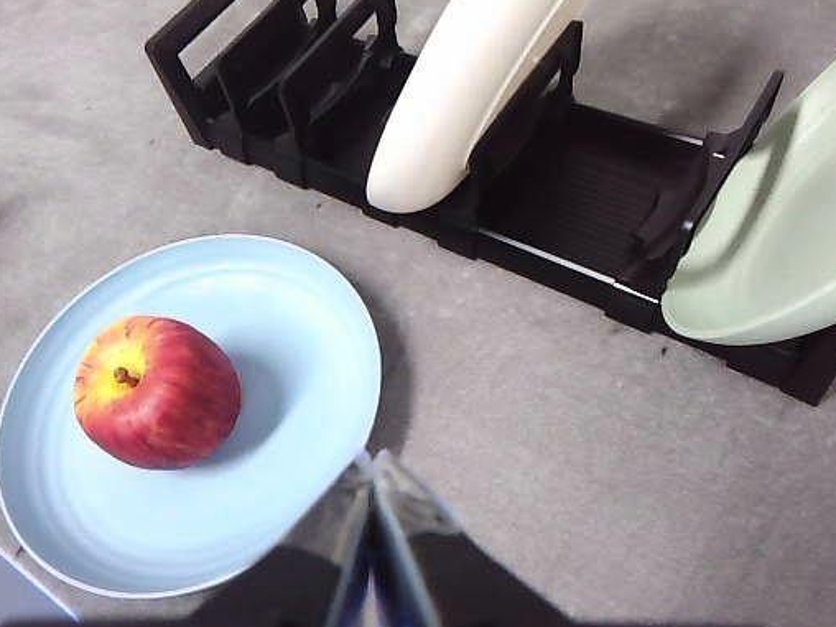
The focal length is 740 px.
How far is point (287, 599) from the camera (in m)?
0.082
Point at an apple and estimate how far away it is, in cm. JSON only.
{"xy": [157, 389], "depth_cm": 32.8}
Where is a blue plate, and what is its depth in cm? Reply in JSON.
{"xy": [117, 529], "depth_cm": 36.2}
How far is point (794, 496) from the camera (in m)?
0.316
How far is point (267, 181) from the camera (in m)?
0.476
